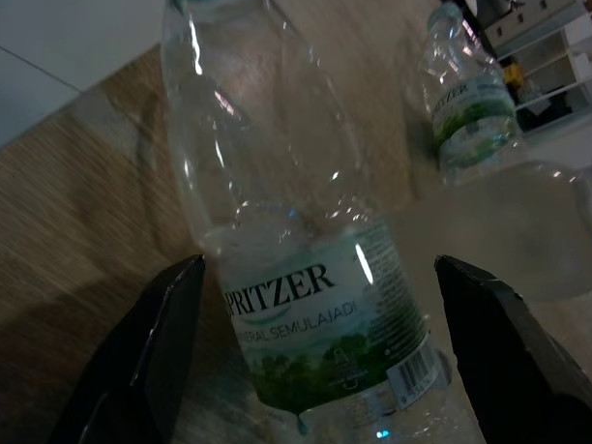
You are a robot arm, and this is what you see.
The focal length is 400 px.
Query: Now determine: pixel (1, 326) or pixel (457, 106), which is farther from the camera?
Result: pixel (457, 106)
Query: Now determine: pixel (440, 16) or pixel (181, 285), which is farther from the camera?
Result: pixel (440, 16)
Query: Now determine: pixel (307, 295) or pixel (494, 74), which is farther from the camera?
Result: pixel (494, 74)
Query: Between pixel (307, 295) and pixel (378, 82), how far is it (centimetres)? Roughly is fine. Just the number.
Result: 27
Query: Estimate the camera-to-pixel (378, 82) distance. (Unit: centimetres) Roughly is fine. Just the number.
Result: 33
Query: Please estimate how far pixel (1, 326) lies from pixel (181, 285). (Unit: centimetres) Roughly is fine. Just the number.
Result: 5
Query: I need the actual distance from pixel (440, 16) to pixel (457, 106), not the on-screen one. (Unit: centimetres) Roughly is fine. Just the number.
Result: 14
